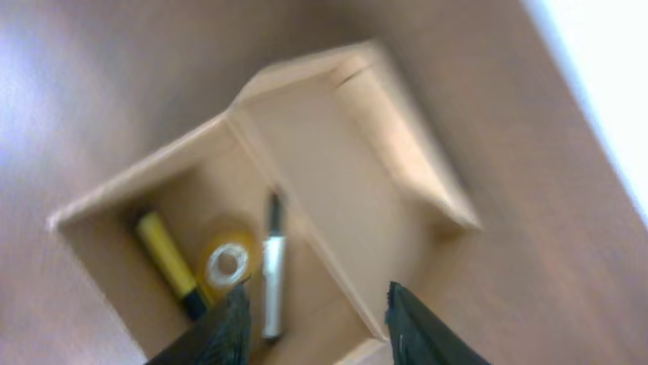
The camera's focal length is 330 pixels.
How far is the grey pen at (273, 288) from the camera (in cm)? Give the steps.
Actual size ≈ 14.3 cm
Opposite edges: (273, 340), (275, 193)
Size in the image = √((275 - 273)² + (340 - 193)²) = 147 px
Distance = focal length · actual size / size in the image = 330 · 14.3 / 147 = 32.1 cm
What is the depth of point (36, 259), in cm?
29.2
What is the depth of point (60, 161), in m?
0.293
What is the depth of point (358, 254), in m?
0.252
